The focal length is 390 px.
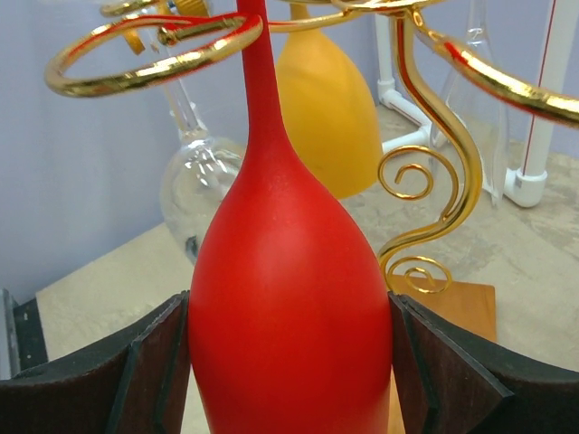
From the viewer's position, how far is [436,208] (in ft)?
1.697

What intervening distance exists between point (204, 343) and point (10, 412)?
6.6cm

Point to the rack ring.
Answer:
[144, 63]

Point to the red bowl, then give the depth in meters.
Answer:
[289, 298], 0.105 meters

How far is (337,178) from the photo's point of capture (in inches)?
10.84

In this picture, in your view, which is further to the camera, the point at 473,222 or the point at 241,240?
the point at 473,222

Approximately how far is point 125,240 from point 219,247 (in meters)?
0.568

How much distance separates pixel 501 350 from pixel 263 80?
3.40 inches

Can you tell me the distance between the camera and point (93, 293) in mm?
533

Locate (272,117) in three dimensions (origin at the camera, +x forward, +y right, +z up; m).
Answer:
(0.107, -0.005, 0.027)

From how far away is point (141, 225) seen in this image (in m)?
0.632

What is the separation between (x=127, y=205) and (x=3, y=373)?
10.41 inches

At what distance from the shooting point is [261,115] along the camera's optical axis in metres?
0.107

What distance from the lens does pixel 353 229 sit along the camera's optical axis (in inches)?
4.77

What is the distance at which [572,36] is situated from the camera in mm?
357

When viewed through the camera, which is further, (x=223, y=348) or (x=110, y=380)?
(x=223, y=348)

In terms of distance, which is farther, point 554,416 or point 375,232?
point 375,232

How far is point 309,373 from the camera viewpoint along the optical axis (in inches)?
4.24

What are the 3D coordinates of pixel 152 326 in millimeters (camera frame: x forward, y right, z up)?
(102, -35, -28)
